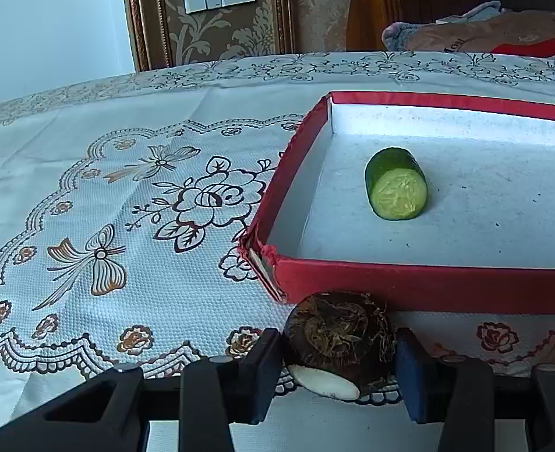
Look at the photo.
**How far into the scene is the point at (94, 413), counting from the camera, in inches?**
3.4

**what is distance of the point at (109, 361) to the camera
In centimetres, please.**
18.0

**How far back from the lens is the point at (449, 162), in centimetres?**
28.4

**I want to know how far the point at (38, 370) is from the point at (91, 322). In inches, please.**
1.5

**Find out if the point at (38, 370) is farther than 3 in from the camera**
Yes.

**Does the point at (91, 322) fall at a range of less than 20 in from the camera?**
Yes.

